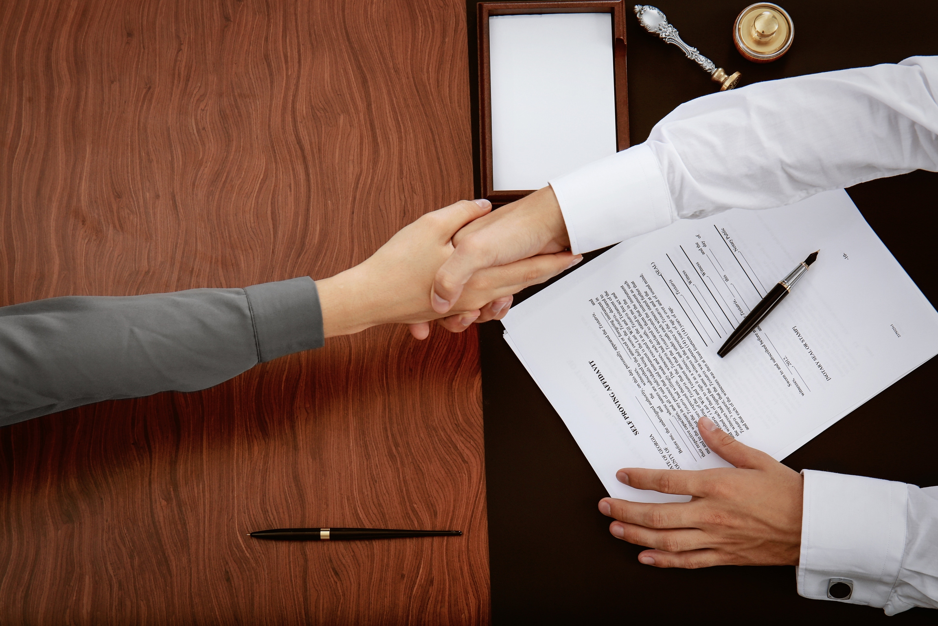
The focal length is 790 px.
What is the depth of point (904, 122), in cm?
65.5
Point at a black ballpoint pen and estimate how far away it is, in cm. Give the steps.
Position in the image: (345, 534)
Edge pixels: (248, 534), (461, 532)
Apparent size = sqrt((461 - 248)**2 + (534 - 532)**2) = 213 px
Actual size ~ 18.0 cm
Depth = focal length * actual size / apparent size = 790 * 18.0 / 213 = 66.8 cm
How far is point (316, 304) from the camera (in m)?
0.655
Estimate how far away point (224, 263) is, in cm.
70.5
